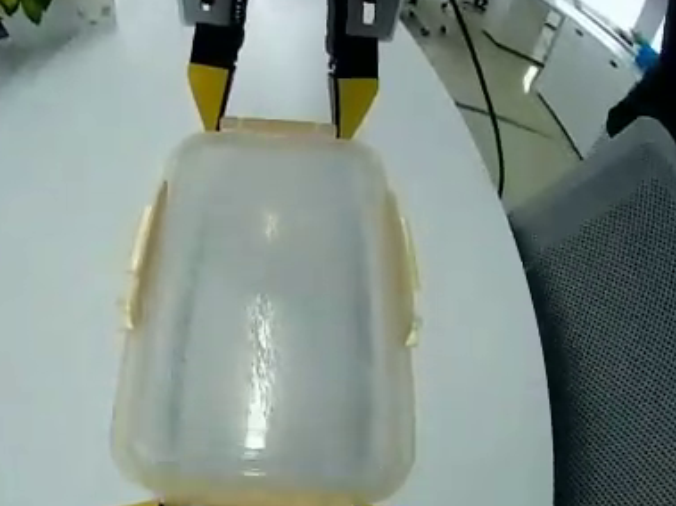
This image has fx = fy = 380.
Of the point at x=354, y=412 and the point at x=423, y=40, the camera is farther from the point at x=423, y=40.
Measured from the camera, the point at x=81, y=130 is 0.285 meters away.
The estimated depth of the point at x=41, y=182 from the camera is 0.245 meters.
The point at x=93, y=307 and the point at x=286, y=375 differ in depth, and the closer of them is the point at x=286, y=375.
